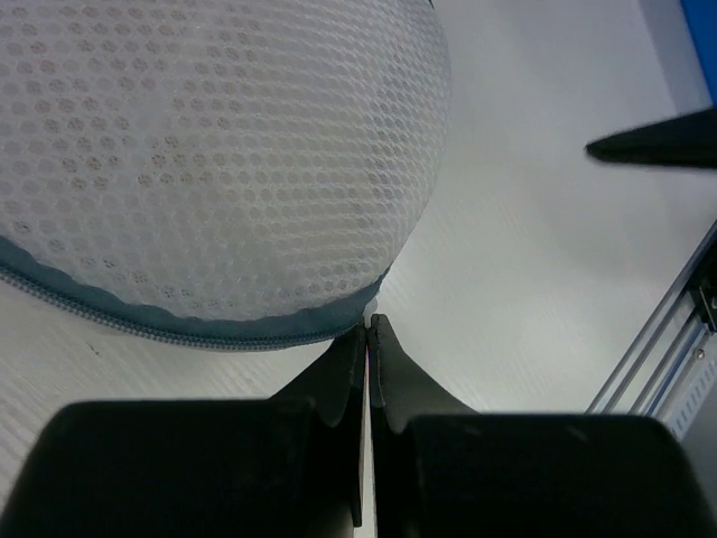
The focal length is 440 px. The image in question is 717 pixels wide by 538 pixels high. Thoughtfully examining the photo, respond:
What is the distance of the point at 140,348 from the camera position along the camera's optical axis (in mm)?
186

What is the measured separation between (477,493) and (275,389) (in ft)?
0.652

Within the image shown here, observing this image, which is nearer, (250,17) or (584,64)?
(250,17)

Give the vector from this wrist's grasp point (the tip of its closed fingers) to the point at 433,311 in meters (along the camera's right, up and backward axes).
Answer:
(0.040, -0.006, -0.114)

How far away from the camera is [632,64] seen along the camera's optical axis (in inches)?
13.84

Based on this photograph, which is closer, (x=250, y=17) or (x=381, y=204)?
(x=250, y=17)

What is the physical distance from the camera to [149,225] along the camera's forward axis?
98 millimetres

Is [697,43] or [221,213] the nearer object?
[221,213]

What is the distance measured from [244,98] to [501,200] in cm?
21.6

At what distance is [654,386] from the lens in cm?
39.5

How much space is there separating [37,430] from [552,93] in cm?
34.9

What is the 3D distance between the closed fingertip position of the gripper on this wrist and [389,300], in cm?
9.8

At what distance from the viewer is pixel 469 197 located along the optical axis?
273 millimetres

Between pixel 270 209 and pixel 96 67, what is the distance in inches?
1.85

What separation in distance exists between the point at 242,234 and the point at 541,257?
0.256 metres

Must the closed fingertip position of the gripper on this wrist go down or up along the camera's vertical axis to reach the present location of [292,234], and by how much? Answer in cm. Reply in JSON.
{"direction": "up", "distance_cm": 2.8}

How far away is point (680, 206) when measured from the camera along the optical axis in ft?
1.320

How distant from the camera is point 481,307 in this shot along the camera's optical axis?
0.927 feet

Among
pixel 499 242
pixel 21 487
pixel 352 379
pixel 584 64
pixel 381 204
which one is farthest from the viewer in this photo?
pixel 584 64

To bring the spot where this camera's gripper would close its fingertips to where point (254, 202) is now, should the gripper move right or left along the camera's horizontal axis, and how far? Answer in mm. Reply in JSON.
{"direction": "left", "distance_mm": 28}

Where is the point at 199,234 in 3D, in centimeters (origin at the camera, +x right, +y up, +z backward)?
(-3.8, 0.8, -10.2)

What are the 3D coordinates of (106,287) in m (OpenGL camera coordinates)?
(-0.059, -0.004, -0.099)

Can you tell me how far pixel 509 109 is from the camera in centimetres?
28.5

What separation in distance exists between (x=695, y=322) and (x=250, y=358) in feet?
1.438

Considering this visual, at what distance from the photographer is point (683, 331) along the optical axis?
417mm

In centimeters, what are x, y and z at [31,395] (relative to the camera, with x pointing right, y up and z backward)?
(-12.9, -4.9, -16.8)

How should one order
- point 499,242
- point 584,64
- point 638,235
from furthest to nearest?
point 638,235
point 584,64
point 499,242
